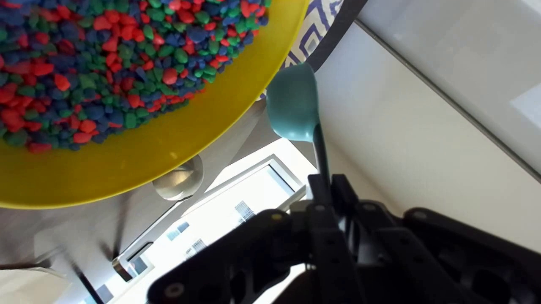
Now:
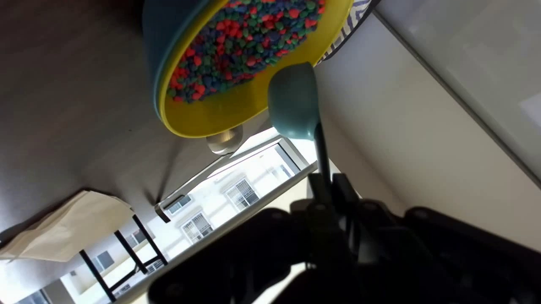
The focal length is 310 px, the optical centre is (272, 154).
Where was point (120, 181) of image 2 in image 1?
[44, 247]
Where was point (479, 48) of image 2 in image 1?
[469, 49]
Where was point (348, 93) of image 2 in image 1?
[338, 107]
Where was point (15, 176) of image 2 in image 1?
out of view
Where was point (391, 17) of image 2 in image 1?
[374, 25]
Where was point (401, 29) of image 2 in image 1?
[386, 37]
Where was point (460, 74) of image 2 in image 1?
[453, 77]
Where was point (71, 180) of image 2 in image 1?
out of view
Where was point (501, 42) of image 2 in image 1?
[493, 41]
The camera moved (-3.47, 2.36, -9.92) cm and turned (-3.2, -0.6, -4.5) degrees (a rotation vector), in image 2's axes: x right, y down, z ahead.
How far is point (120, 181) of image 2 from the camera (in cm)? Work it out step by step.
Same point in image 1: (44, 247)
Lens distortion: small
Without the rotation = (44, 247) rotated by (3.2, 0.6, 4.5) degrees = (46, 210)
Parallax in x = 46 - 120 = -74 px
Pixels from centre = 46 - 272 = -226 px
Depth = (focal length * move right - pixels from centre * move ahead) / parallax = (310 * (-3.47) - (-226) * (-9.92)) / (-74) = (-1075.7 - 2241.92) / (-74) = -3317.62 / (-74) = 44.8 cm
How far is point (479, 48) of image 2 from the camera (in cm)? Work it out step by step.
Same point in image 1: (469, 49)
Lens distortion: small
Without the rotation = (469, 49) rotated by (3.2, 0.6, 4.5) degrees = (486, 45)
Parallax in x = 486 - 479 = 7 px, too small to triangulate
Depth ~ 133.1 cm
